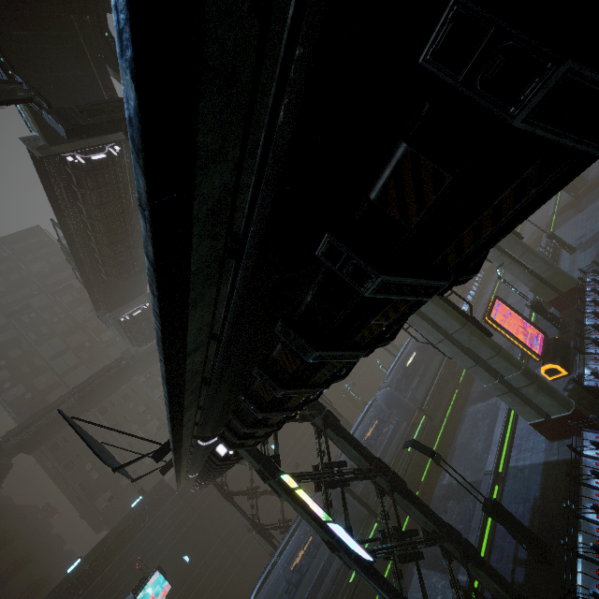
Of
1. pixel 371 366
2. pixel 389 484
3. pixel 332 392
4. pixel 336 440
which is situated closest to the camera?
pixel 389 484

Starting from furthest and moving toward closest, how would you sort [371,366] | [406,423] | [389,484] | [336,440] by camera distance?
[371,366], [406,423], [336,440], [389,484]

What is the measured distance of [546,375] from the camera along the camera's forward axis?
16.5m

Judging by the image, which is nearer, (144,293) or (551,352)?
(551,352)

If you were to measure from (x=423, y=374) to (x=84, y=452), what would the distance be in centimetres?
4070

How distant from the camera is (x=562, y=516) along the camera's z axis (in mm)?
11070

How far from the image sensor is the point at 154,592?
56.6ft

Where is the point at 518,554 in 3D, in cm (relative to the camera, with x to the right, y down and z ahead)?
(830, 969, 1138)

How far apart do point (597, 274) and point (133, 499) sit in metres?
50.6

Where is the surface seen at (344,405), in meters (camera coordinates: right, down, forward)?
(6.15, 14.40, 40.59)

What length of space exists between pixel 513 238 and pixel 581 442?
13.0m

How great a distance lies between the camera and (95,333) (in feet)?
147

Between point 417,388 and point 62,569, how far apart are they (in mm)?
50075

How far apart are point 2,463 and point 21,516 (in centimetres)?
1806

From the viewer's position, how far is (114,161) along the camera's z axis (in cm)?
1889

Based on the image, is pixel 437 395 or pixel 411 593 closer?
pixel 411 593

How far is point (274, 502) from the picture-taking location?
31.8 metres

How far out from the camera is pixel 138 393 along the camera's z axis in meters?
43.6

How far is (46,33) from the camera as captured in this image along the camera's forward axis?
1562cm

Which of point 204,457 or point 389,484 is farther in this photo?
point 204,457

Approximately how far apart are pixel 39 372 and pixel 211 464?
140 feet

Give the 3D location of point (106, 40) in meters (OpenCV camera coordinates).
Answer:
(-10.52, -14.08, 16.30)

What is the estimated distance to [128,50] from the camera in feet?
4.03
